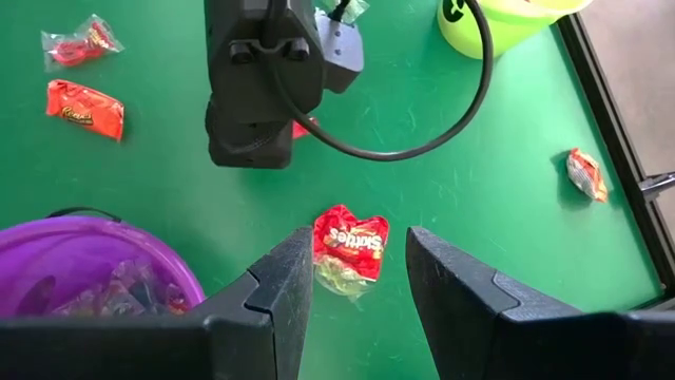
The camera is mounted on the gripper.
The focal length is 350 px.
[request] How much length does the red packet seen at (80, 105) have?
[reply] 7.4 centimeters
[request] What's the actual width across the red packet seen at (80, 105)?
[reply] 3.8 centimeters
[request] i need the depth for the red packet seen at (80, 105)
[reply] 33.0 centimeters
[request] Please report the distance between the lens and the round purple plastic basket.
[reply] 24.3 centimeters
